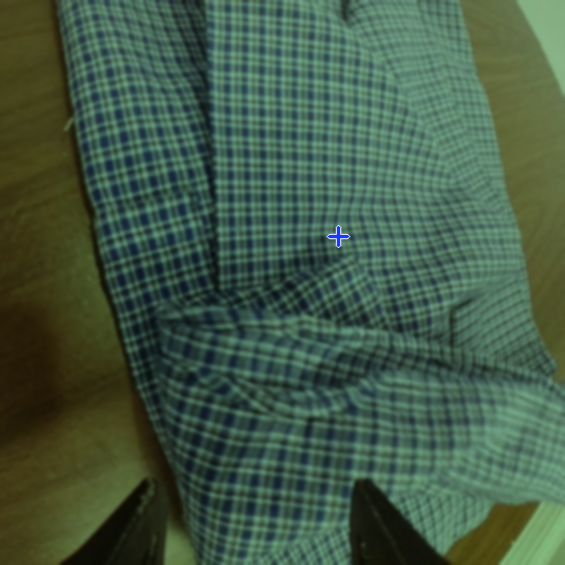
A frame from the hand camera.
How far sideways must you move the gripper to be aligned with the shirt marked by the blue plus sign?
3.4 cm to the right

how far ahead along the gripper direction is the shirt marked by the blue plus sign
about 10.0 cm

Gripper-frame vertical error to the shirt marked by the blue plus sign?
4.1 cm up

